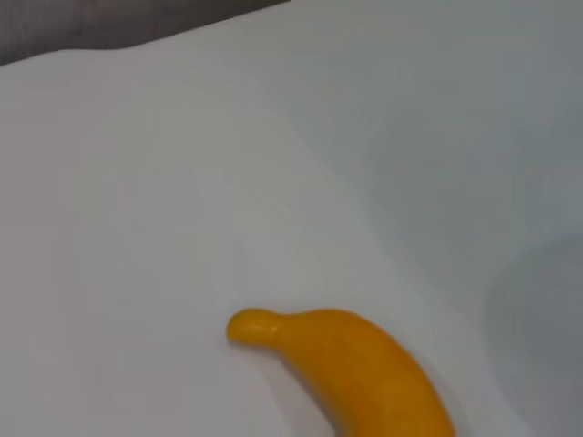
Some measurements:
Please report the distance between the lens and the spot at (424, 138). In mm, please. A rough figure will do.
314 mm

Find the distance between the spot at (431, 237) and the spot at (450, 149). In mm, please. A rough figure will do.
59 mm

Which one is closer up, the spot at (151, 20) or the spot at (431, 237)?
The spot at (431, 237)

Which is further into the scene, the spot at (30, 254) or the spot at (242, 409)?
The spot at (30, 254)

Please tell me the depth of the spot at (450, 149) as seen from the camera. In mm, please. A rough figure will do.
310 mm

Could you work out the distance between the spot at (242, 409) and the spot at (55, 181) (mm)? A rough figure will do.
162 mm

Kindly provide the distance between the spot at (30, 254) and the spot at (151, 20). In mm, please. A rough figure will do.
198 mm

What's the z-distance of the spot at (55, 181) from the camera (mm)? A rough figure will do.
300 mm

